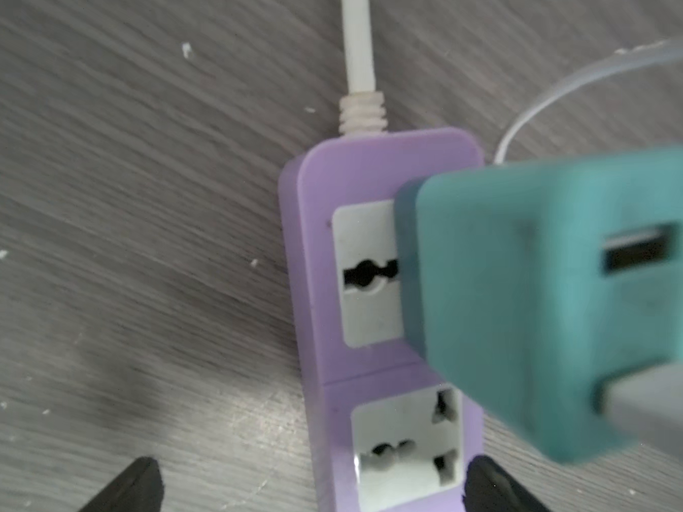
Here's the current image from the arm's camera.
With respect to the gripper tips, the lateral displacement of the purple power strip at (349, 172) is 0.4 inches to the right.
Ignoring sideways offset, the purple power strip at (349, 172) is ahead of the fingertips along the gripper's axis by 0.7 inches.
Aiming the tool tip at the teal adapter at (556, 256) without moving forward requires 1.2 inches to the right and 2.8 inches up.
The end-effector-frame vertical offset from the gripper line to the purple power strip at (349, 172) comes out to 2.9 inches up.
